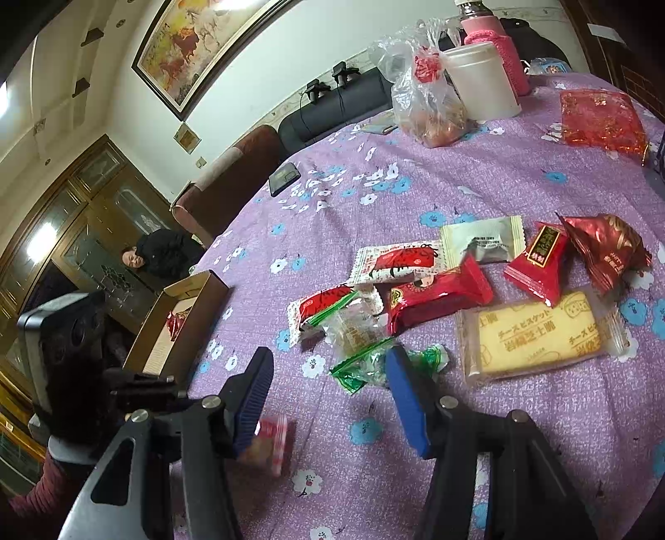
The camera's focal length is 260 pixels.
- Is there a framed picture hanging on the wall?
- Yes, there is.
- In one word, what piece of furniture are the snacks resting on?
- Table
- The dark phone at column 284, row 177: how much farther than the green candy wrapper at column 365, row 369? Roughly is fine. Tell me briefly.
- The dark phone at column 284, row 177 is farther by 41 centimetres.
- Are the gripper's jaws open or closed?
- The gripper's jaws are open.
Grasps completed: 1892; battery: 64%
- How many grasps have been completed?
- 1892 grasps
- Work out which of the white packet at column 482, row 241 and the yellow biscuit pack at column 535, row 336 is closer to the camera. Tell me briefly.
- Should be the yellow biscuit pack.
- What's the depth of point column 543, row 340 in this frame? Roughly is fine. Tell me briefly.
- 8 centimetres or so.
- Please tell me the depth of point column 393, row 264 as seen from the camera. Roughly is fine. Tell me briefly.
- About 17 centimetres.
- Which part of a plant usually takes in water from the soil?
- The roots
